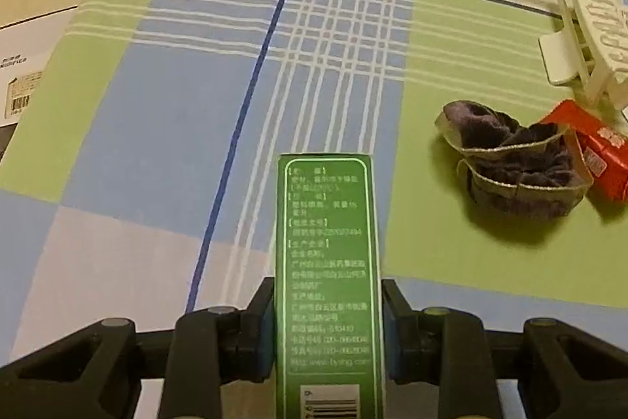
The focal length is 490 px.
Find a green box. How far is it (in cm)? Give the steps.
Pixel: (328, 269)
Endpoints: (275, 289), (379, 288)
Apparent span = sqrt((379 - 275)^2 + (289 - 288)^2) = 104 px
True span ≈ 2.8 cm
Depth = focal length * true span / apparent span = 490 * 2.8 / 104 = 13.2 cm
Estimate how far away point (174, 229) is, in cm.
20.2
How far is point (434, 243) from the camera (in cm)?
20.5
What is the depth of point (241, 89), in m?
0.235
